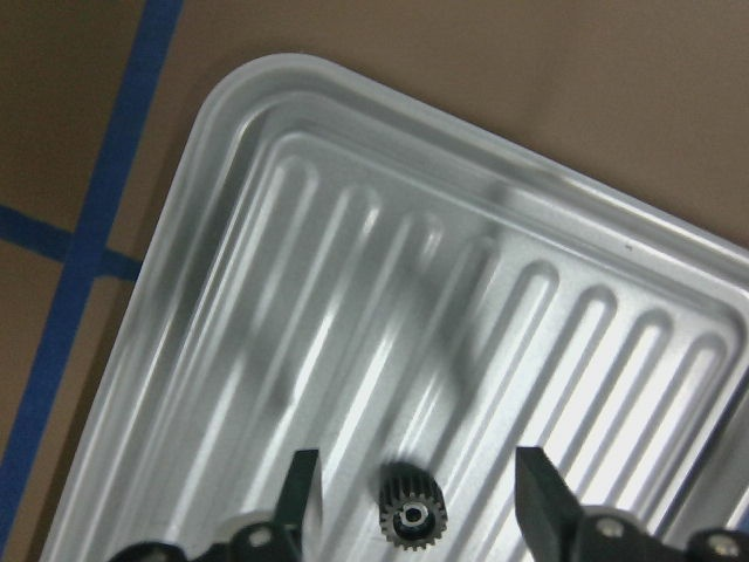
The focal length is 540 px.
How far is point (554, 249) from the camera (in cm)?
16.7
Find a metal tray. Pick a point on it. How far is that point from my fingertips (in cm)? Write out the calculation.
Where the fingertips would meet: at (417, 478), depth: about 16.0 cm
Metal tray: at (378, 283), depth: about 16.8 cm
Ahead = object depth - fingertip depth = 16.8 - 16.0 = 0.8 cm
Right of the fingertips: about -1.1 cm
Down from the fingertips: about -5.8 cm
Straight-line distance = sqrt(ahead^2 + right^2 + down^2) = sqrt(0.8^2 + (-1.1)^2 + (-5.8)^2) = 6.0 cm
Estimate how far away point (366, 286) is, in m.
0.168
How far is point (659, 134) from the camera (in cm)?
16.3
